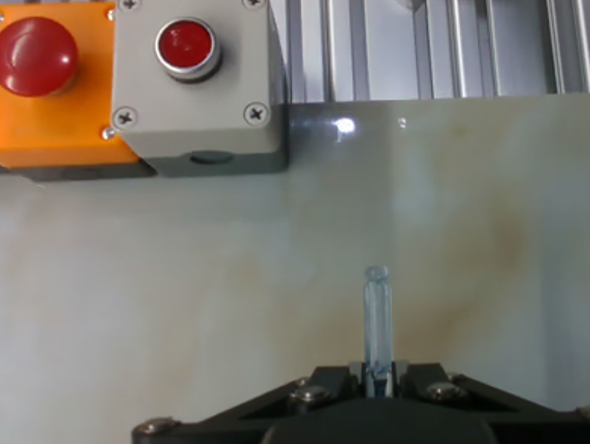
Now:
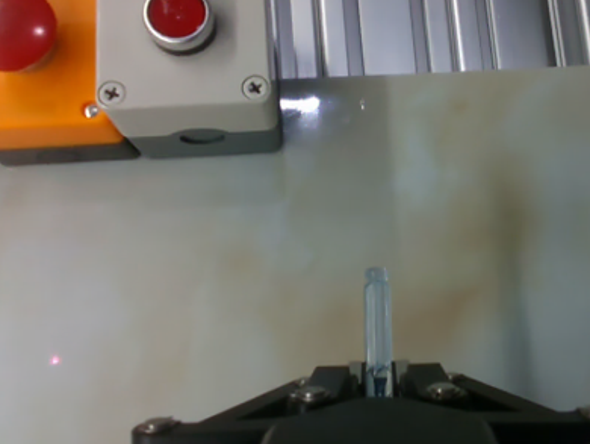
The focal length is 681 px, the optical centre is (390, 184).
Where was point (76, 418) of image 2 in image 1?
[89, 419]
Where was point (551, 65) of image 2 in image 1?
[551, 92]
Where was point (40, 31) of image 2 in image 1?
[63, 60]
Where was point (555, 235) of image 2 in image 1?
[550, 257]
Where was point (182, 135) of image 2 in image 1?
[192, 156]
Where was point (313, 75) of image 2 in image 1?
[321, 99]
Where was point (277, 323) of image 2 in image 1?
[278, 335]
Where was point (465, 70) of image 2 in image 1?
[466, 96]
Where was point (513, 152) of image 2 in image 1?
[510, 176]
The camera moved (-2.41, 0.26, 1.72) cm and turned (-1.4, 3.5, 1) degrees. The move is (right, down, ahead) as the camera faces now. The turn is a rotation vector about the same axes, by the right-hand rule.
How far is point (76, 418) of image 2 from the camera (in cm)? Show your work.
Match in image 1: (89, 419)
Lens distortion: small
With the camera's turn undone = (89, 419) rotated by (1.4, -3.5, -1) degrees = (45, 413)
Shift in x = 45 - 76 = -31 px
Pixels from centre = 45 - 390 = -345 px
Depth = (focal length * move right - pixels from centre * move ahead) / shift = (681 * (-2.41) - (-345) * 1.72) / (-31) = (-1641.21 - (-593.4)) / (-31) = -1047.81 / (-31) = 33.8 cm
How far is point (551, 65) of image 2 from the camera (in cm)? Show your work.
Match in image 1: (551, 92)
Lens distortion: small
With the camera's turn undone = (551, 92) rotated by (1.4, -3.5, -1) degrees = (506, 74)
Shift in x = 506 - 551 = -45 px
Pixels from centre = 506 - 390 = 116 px
Depth = (focal length * move right - pixels from centre * move ahead) / shift = (681 * (-2.41) - 116 * 1.72) / (-45) = (-1641.21 - 199.52) / (-45) = -1840.73 / (-45) = 40.9 cm
